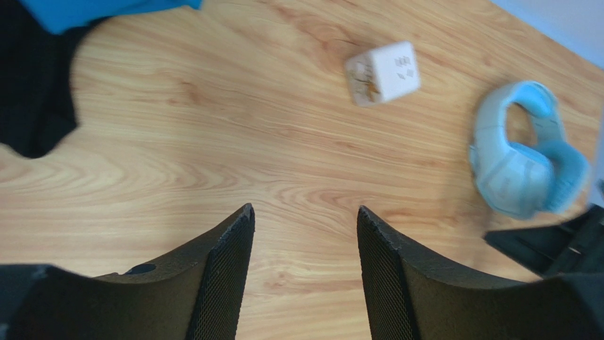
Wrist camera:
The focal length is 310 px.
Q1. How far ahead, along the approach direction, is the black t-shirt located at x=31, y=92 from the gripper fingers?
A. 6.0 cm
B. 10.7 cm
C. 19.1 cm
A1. B

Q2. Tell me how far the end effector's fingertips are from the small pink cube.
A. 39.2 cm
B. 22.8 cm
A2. B

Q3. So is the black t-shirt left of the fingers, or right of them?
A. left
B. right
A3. A

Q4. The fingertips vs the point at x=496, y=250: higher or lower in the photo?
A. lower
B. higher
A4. B

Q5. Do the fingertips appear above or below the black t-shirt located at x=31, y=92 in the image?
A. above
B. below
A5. B

